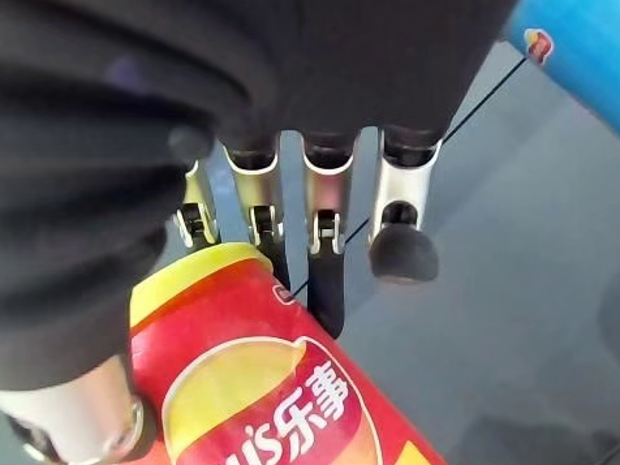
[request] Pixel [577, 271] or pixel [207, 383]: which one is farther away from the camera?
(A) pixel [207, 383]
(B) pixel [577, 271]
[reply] (B)
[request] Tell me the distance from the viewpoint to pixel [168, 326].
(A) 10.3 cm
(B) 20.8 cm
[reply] (A)
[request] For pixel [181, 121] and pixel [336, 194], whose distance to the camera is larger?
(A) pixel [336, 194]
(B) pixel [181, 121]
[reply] (A)
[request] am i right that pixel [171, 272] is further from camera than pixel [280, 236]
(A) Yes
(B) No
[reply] (B)
